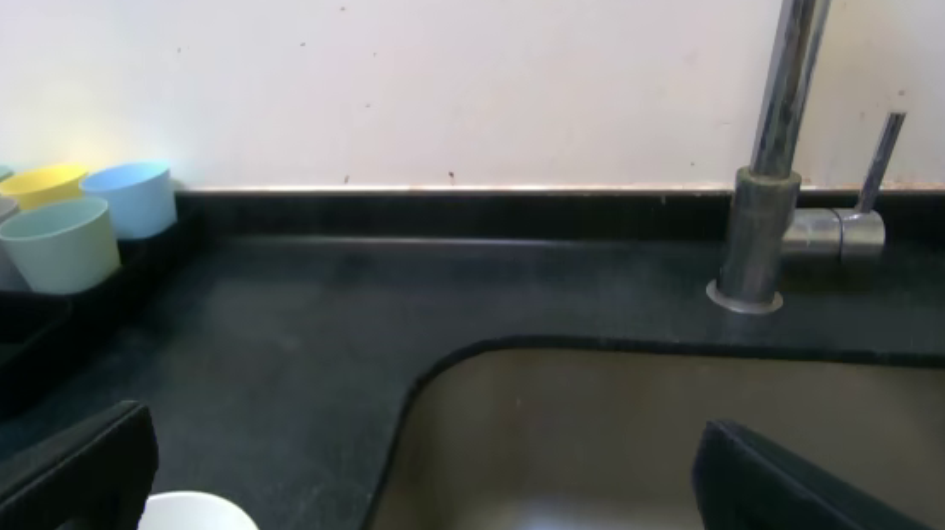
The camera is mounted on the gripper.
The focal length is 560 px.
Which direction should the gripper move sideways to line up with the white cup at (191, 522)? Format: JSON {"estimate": "left"}
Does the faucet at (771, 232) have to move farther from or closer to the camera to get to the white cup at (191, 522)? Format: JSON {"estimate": "closer"}
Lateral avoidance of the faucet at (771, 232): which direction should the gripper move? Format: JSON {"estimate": "left"}
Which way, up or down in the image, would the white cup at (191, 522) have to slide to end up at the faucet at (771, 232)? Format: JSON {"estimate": "up"}
